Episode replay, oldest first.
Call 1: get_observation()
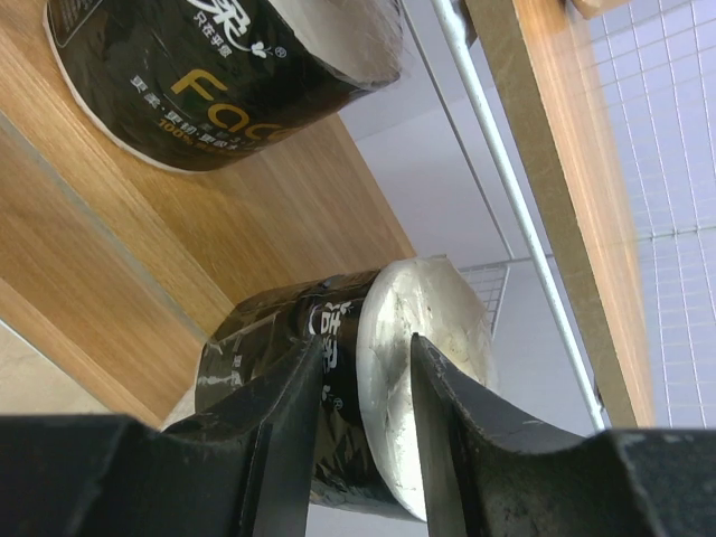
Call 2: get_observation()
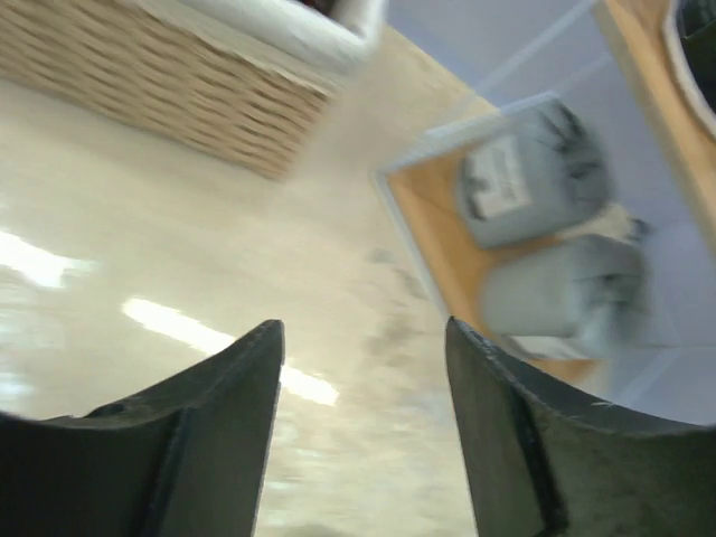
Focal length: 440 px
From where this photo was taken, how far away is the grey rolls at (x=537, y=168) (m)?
0.362 metres.
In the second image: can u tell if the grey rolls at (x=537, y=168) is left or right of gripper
Right.
